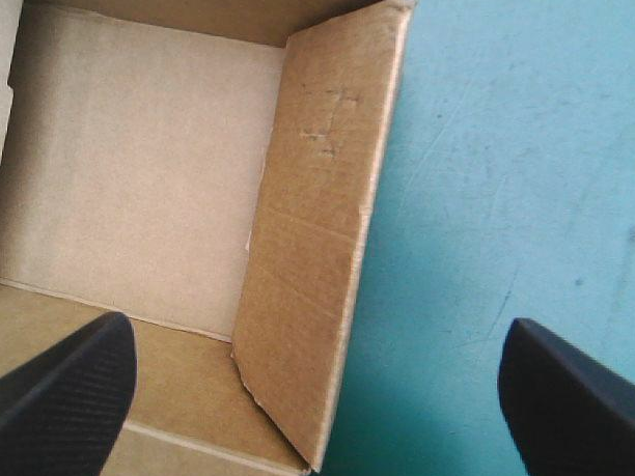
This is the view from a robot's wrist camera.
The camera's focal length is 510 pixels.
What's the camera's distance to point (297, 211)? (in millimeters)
230 mm.

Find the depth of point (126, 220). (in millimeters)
306 mm.

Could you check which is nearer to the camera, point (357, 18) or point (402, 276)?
Point (357, 18).

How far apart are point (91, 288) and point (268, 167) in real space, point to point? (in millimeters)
133 mm.

